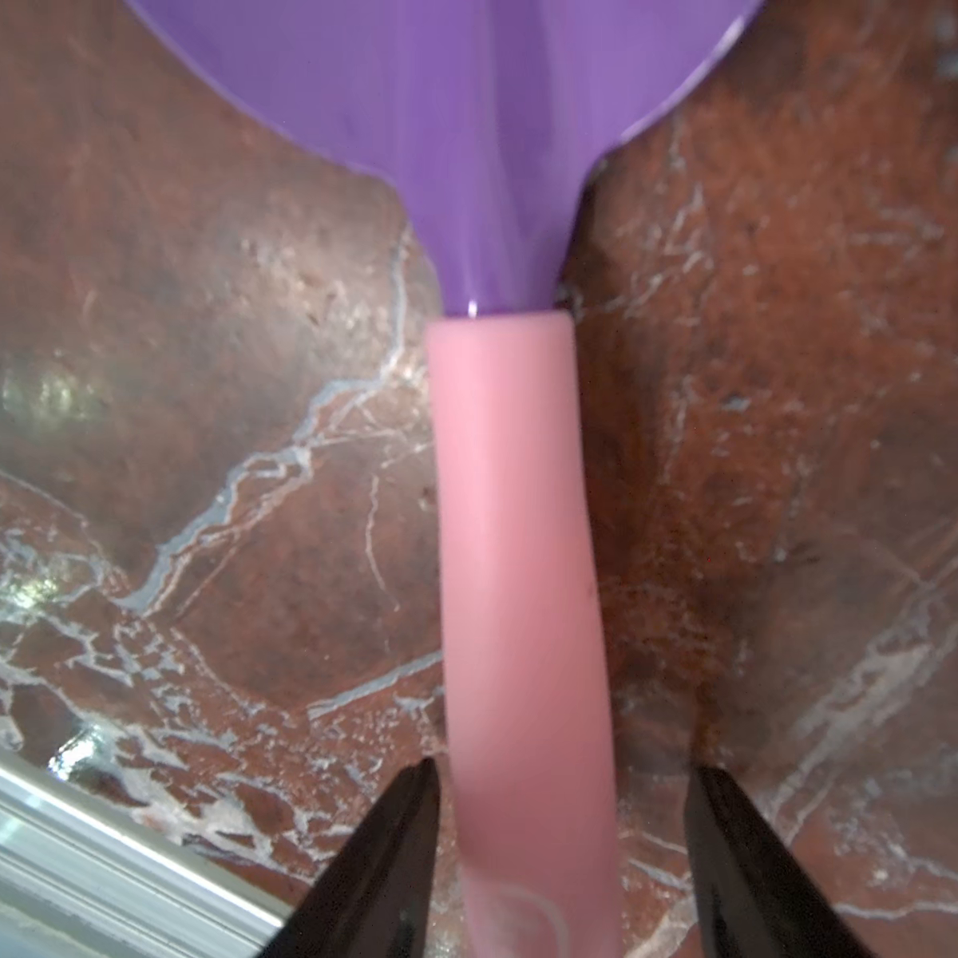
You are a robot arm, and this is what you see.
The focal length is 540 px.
(1) The purple shovel at 473,101 — how much sideways and how much up or down to line up in mm?
Solution: 9 millimetres left and 96 millimetres up to line up with the purple shovel at 473,101.
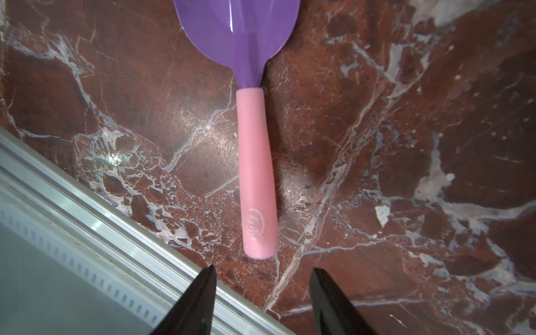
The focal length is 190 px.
(2) The purple shovel at 239,31 — how much sideways and how much up or down to line up in mm?
Solution: 14 millimetres left and 105 millimetres up to line up with the purple shovel at 239,31.
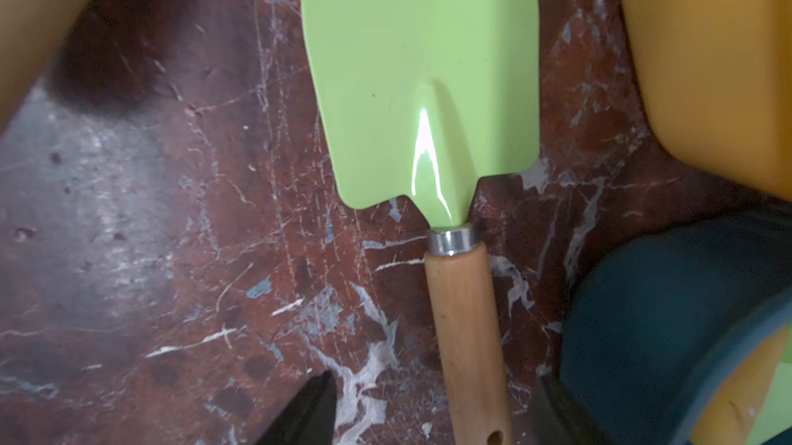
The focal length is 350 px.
(3) The dark teal plastic tub at 682,301 — how much sideways and how much up or down to line up in mm?
Solution: 81 millimetres right and 8 millimetres up to line up with the dark teal plastic tub at 682,301.
